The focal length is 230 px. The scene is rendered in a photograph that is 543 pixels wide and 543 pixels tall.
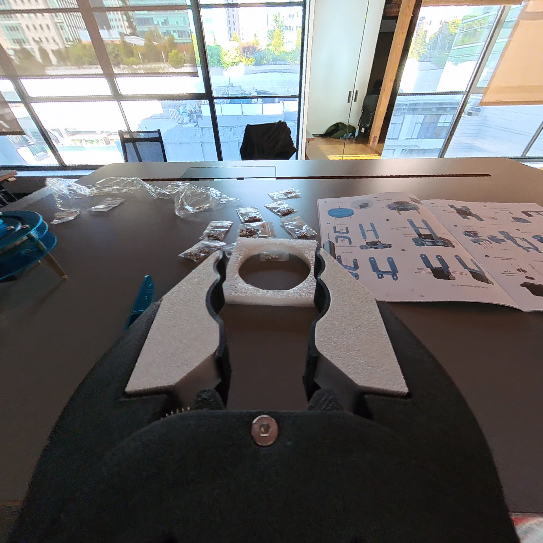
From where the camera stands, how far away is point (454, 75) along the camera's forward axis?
2.852m

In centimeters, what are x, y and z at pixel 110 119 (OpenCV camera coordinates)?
(-223.4, -210.9, 315.5)

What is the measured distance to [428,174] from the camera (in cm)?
58.2

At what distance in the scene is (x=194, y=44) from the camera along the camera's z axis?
267.6 centimetres

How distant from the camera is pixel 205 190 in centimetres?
50.0

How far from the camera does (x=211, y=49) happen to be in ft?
8.876

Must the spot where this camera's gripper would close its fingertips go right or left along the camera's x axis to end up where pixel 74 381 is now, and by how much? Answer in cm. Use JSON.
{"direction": "left", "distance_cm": 16.9}

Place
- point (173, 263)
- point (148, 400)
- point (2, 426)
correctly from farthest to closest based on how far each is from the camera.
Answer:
point (173, 263), point (2, 426), point (148, 400)

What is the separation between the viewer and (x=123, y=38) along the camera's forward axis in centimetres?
264.7

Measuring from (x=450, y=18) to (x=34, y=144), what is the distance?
5.615m

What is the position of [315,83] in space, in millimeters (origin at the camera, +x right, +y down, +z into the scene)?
(463, -1983, 2397)

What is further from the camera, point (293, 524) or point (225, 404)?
point (225, 404)

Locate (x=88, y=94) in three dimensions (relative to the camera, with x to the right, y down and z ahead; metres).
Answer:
(-2.392, -2.314, 2.980)

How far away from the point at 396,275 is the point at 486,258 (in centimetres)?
14.0

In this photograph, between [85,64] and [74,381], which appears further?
[85,64]

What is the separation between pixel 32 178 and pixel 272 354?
491.0cm

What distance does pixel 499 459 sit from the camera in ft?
0.495

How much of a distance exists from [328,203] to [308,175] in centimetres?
18.2

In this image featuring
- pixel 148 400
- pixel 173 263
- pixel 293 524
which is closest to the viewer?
pixel 293 524

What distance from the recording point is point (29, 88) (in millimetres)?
2934

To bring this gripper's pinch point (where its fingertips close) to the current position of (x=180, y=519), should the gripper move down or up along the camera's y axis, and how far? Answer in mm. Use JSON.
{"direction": "down", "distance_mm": 57}

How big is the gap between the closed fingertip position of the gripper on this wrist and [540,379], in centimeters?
25.0

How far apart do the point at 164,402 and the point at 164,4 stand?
397.4 cm

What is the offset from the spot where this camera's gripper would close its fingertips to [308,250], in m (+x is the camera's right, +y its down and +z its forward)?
(0.051, -0.015, 0.163)

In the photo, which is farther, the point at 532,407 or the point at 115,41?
the point at 115,41

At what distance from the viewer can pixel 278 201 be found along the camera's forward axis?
1.570 ft

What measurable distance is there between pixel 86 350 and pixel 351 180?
1.950 feet
